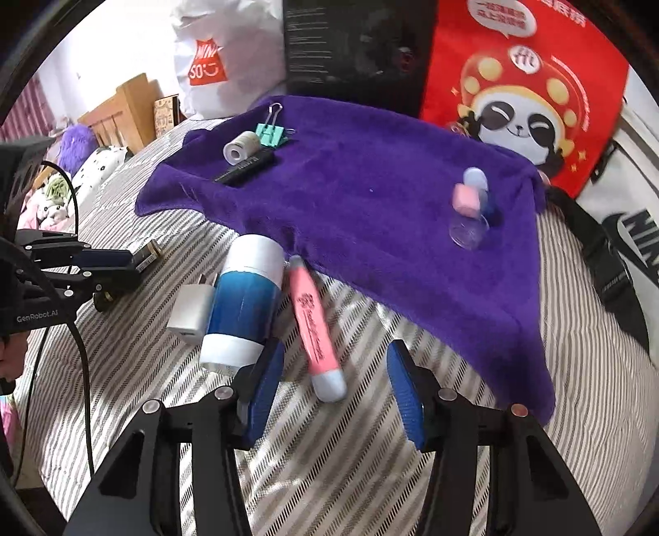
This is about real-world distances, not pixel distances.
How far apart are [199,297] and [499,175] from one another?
0.281 m

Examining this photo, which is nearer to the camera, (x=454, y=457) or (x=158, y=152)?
(x=454, y=457)

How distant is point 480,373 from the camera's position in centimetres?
12.1

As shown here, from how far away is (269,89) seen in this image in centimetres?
31.1

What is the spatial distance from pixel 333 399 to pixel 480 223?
171 millimetres

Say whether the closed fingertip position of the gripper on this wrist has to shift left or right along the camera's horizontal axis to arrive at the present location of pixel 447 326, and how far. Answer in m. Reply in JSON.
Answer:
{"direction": "right", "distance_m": 0.058}

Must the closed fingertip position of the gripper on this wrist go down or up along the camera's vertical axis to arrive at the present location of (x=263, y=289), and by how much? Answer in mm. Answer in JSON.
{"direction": "up", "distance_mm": 32}

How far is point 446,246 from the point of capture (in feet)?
0.555

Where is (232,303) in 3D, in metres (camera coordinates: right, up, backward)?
(-0.049, -0.011, -0.113)

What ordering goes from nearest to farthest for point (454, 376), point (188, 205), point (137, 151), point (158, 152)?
1. point (454, 376)
2. point (188, 205)
3. point (158, 152)
4. point (137, 151)

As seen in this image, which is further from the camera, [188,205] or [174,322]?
[188,205]

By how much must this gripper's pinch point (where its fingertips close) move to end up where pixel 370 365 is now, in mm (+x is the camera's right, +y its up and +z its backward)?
(18, -10, -1)

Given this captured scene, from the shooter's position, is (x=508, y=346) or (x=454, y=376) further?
(x=454, y=376)

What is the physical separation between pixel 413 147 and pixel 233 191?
0.644 feet

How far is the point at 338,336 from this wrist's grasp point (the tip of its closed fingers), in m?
0.012

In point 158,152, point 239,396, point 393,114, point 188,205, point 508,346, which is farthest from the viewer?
point 158,152

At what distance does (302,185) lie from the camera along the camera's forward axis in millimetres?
208

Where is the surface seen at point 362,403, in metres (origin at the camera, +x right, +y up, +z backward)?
(0.014, -0.063, -0.119)

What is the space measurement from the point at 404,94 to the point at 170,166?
0.281 metres

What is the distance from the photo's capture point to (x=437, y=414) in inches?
2.56

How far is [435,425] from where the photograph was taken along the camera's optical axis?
0.199 ft

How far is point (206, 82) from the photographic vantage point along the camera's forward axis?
0.260 meters

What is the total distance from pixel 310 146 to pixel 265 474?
28.9 cm

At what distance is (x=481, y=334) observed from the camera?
0.360 feet

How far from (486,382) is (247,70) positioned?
451 mm

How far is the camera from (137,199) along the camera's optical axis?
20.3cm

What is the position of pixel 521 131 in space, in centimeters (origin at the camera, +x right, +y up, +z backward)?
(20.7, 16.5, -18.7)
